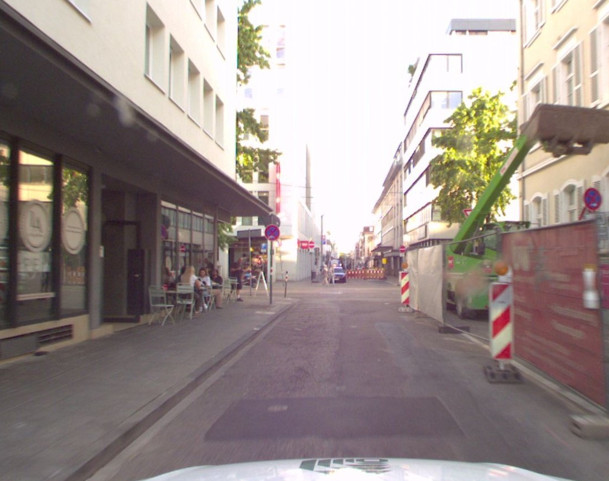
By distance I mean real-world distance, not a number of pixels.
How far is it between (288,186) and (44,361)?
122 ft

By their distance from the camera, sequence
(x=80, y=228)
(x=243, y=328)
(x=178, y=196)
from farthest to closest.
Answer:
(x=178, y=196) > (x=243, y=328) > (x=80, y=228)

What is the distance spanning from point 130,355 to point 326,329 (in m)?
5.09

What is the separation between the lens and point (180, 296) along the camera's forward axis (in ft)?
43.5

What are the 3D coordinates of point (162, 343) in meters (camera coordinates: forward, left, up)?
(9.96, 2.55, -1.85)

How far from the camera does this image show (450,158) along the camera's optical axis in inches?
1450

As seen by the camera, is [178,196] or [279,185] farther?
[279,185]

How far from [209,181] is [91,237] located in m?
4.37

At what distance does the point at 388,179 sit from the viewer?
7538cm

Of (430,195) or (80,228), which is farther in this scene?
(430,195)

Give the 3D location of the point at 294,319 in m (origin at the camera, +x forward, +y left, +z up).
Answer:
(15.17, 0.22, -2.21)

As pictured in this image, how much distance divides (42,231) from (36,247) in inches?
11.0

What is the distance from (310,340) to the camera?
10843 millimetres

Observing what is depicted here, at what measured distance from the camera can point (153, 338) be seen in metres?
10.6

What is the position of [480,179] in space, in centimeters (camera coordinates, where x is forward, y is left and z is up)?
(3786, -1265, 427)

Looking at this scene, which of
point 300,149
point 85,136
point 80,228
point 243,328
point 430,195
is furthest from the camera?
point 300,149

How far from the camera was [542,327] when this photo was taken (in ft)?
21.7

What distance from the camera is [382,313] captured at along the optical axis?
16.6 m

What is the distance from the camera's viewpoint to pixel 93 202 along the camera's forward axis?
10299 mm

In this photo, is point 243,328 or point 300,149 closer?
point 243,328

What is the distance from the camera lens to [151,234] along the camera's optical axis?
13609 millimetres

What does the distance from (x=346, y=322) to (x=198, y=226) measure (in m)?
8.05

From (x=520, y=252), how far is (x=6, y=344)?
23.4 feet
